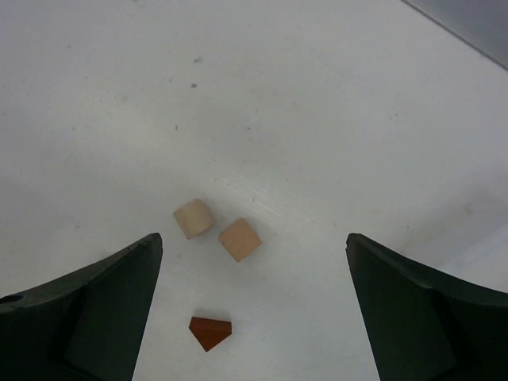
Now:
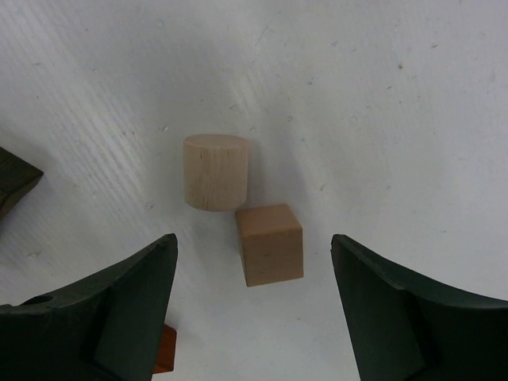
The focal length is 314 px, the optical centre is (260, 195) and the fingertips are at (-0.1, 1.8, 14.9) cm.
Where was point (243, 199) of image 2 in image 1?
[210, 223]
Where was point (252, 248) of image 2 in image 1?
[227, 239]
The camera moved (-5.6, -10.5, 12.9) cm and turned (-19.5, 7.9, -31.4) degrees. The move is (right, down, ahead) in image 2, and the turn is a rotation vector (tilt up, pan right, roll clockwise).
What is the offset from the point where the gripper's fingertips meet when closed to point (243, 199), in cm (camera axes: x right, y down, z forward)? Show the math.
Same point in image 1: (210, 223)
Lens distortion: small
With the camera's turn undone = (210, 223) rotated by (19.5, -7.9, 31.4) degrees = (185, 73)
Parallax in y = 73 − 199 = -126 px
Pixels from centre = 73 − 195 = -122 px
Depth = (focal length × move down − pixels from centre × move ahead) / parallax = (314 × (-10.5) − (-122) × 12.9) / (-126) = (-3297 − (-1573.8)) / (-126) = -1723.2 / (-126) = 13.7 cm
Right of the camera = (x − centre x) × depth / focal length = (243 − 260) × 13.7 / 314 = -0.7 cm
Down from the camera = (y − centre y) × depth / focal length = (199 − 195) × 13.7 / 314 = 0.2 cm
Offset = (right, down, depth) − fingertips = (-0.7, 0.2, 13.7) − (-0.1, 1.8, 14.9) = (-0.6, -1.6, -1.2) cm
Between the fingers? no
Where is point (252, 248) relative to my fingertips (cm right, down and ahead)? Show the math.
Same point in image 1: (227, 239)
Lens distortion: small
With the camera's turn undone = (227, 239) rotated by (19.5, -7.9, 31.4) degrees = (193, 99)
Parallax in y = 99 − 248 = -149 px
Pixels from centre = 99 − 195 = -96 px
Depth = (focal length × move down − pixels from centre × move ahead) / parallax = (314 × (-10.5) − (-96) × 12.9) / (-149) = (-3297 − (-1238.4)) / (-149) = -2058.6 / (-149) = 13.8 cm
Right of the camera = (x − centre x) × depth / focal length = (252 − 260) × 13.8 / 314 = -0.4 cm
Down from the camera = (y − centre y) × depth / focal length = (248 − 195) × 13.8 / 314 = 2.3 cm
Offset = (right, down, depth) − fingertips = (-0.4, 2.3, 13.8) − (-0.1, 1.8, 14.9) = (-0.3, 0.5, -1.1) cm
Between the fingers? yes
